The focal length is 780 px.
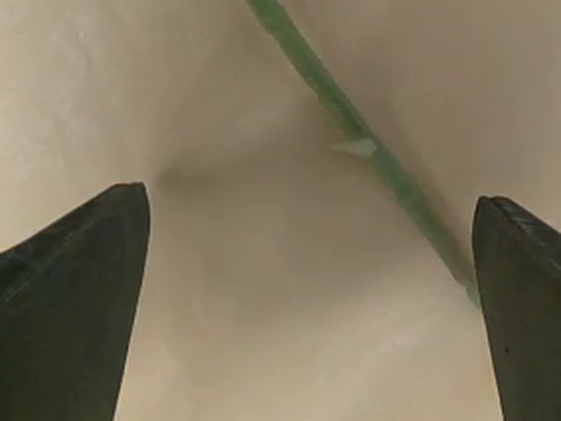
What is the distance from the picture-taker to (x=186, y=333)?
174mm

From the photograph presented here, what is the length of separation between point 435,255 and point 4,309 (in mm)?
100

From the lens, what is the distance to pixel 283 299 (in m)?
0.171

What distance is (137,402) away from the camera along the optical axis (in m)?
0.180

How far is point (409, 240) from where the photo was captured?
0.542 ft

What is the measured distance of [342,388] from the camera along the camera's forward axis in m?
0.179

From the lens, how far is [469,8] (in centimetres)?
14.6

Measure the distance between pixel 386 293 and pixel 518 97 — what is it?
5.1 cm

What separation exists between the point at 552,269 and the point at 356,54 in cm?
6.5

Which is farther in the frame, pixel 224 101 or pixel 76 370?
pixel 224 101

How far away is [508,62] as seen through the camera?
0.492 feet

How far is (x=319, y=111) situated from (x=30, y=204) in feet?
0.204

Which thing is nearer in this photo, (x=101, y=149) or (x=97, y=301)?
(x=97, y=301)

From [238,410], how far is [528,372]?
86 mm

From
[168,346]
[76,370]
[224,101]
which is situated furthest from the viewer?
[168,346]

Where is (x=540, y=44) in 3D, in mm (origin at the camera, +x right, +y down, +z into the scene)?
(52, -33, 149)

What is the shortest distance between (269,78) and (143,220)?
0.120 ft

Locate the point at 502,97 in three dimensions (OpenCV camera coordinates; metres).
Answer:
(0.045, -0.023, 0.153)

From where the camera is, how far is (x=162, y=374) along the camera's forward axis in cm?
17.7

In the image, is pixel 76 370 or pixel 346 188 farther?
pixel 346 188

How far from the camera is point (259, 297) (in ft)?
0.559

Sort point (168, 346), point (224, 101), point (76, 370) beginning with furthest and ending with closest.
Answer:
point (168, 346), point (224, 101), point (76, 370)

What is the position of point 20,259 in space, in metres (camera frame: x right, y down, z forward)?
(-0.034, 0.006, 0.106)
